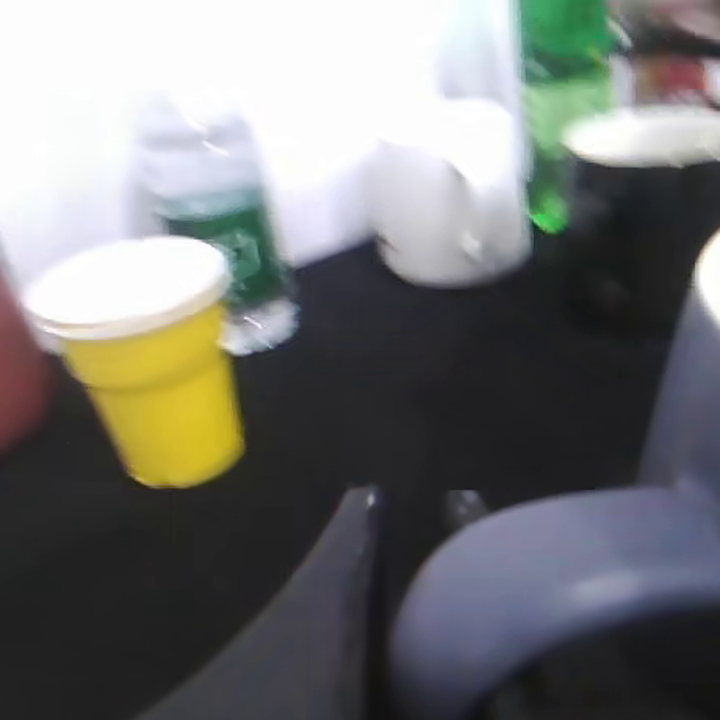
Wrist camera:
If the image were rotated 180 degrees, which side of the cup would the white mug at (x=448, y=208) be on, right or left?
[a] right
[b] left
[b]
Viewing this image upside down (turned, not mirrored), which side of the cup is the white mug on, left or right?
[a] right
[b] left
[b]
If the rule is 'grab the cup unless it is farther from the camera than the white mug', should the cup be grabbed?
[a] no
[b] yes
[b]
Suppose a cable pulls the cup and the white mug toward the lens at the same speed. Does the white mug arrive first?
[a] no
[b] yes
[a]
